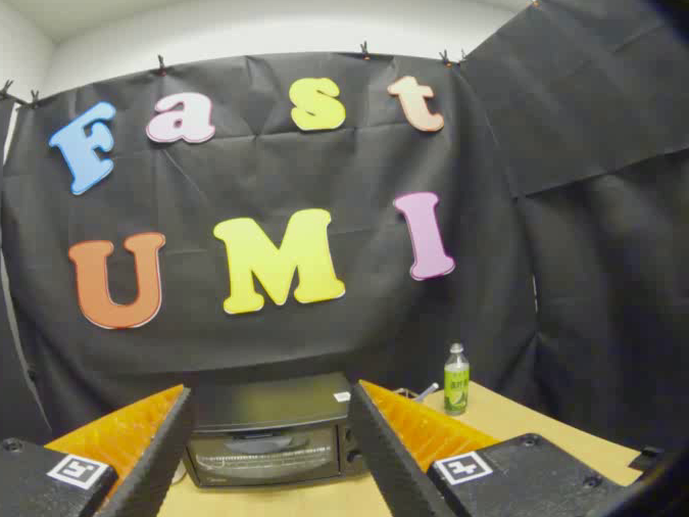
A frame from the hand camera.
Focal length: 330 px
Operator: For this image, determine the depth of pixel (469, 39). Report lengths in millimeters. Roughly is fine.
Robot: 1376
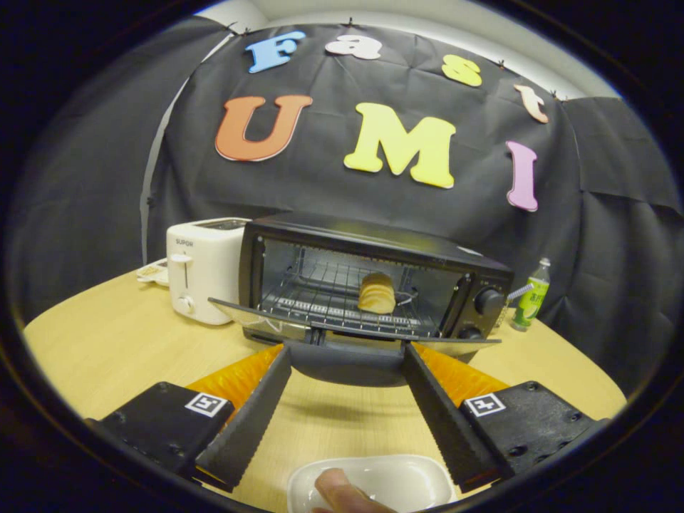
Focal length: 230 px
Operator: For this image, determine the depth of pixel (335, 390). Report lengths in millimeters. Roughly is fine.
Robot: 210
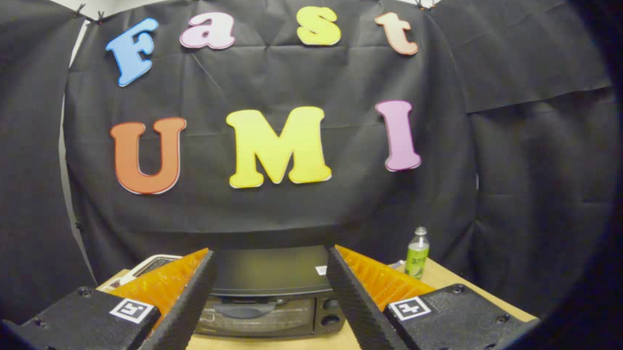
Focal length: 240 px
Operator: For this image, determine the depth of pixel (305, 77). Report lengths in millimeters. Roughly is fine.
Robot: 845
